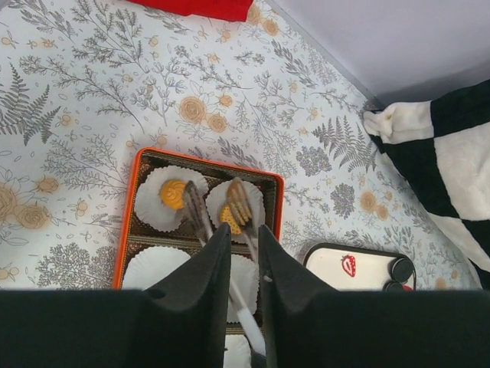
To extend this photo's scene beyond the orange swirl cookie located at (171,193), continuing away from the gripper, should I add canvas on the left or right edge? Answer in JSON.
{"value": "left"}
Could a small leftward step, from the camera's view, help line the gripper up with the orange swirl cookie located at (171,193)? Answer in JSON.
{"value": "yes"}
